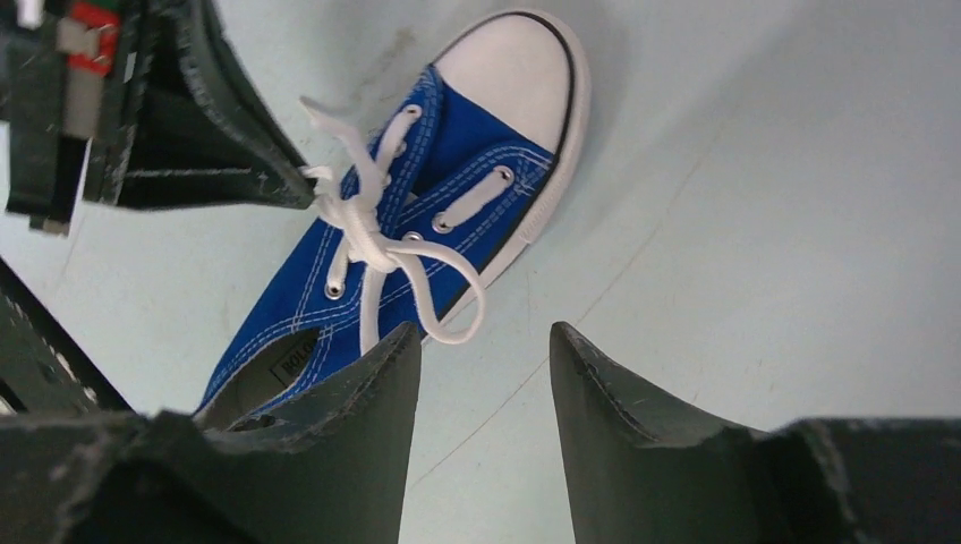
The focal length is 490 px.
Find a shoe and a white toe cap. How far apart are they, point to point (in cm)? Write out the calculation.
Shoe: pixel (439, 206), depth ≈ 21.1 cm
White toe cap: pixel (505, 65), depth ≈ 21.1 cm
Difference in the image plane ≈ 6.8 cm
Depth difference = 21.1 - 21.1 = 0.0 cm
Total distance = sqrt(difference in the image plane^2 + depth difference^2) = sqrt(6.8^2 + 0.0^2) = 6.8 cm
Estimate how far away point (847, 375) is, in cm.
22.8
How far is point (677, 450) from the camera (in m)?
0.049
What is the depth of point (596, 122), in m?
0.246
